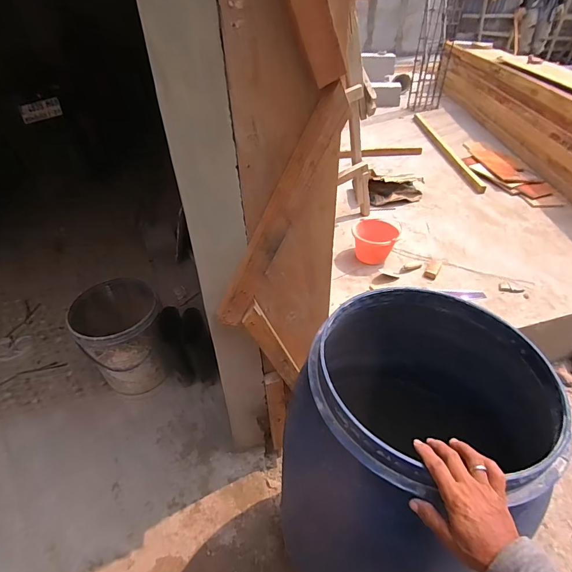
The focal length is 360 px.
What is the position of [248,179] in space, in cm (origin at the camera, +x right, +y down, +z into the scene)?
(-7.5, -21.3, 71.7)

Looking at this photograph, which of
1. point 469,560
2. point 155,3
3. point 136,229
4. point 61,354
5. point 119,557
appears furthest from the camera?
point 136,229

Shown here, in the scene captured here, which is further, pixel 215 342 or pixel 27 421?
pixel 27 421

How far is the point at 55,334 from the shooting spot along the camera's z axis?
1719 mm

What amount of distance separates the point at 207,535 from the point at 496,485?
1.14 m

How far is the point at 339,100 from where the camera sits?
637mm

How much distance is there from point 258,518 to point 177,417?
0.48m

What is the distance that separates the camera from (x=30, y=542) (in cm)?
121.4

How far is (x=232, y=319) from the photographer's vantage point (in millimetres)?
896

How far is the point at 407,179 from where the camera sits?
2.55m

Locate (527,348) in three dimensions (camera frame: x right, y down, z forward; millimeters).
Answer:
(450, 116, 675)

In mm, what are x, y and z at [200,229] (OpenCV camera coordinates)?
(-179, -118, 756)

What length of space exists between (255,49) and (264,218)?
0.30 meters

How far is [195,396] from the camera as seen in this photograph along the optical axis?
1.51 metres

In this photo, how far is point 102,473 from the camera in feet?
4.46

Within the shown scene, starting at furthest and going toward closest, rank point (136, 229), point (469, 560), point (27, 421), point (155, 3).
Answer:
point (136, 229)
point (27, 421)
point (155, 3)
point (469, 560)

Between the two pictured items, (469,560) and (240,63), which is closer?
(469,560)

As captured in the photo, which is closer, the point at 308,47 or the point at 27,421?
the point at 308,47

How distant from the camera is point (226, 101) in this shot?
0.62 metres

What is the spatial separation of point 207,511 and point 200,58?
4.536 feet

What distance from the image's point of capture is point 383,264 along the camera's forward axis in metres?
1.94

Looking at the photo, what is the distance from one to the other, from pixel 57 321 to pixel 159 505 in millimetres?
1059

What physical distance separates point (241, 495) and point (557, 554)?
1.13m
